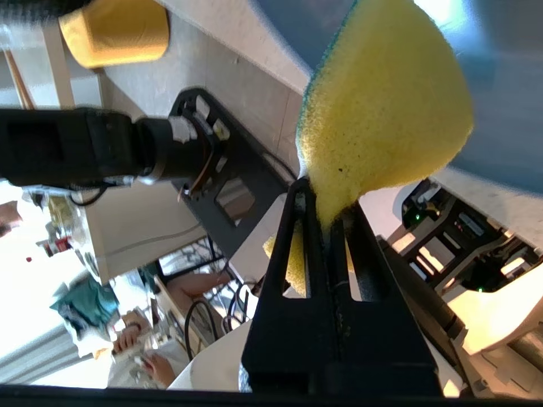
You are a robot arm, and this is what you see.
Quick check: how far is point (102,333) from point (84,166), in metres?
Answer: 4.6
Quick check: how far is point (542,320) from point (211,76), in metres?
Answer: 1.8
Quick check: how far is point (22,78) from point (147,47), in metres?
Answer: 0.9
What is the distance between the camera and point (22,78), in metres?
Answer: 1.3
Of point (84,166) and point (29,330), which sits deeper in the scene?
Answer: point (29,330)
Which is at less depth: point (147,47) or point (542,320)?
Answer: point (542,320)
